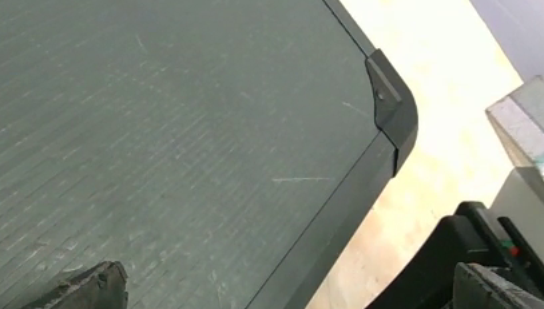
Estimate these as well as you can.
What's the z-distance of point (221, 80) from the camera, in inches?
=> I'd estimate 7.9 inches.
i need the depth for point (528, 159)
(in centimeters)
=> I'd say 17.8 centimeters.
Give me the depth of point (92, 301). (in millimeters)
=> Roughly 125 millimeters.
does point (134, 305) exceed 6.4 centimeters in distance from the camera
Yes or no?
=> yes
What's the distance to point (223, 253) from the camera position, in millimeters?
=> Close to 171 millimeters.
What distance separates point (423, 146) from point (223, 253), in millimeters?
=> Somewhere around 295 millimeters.
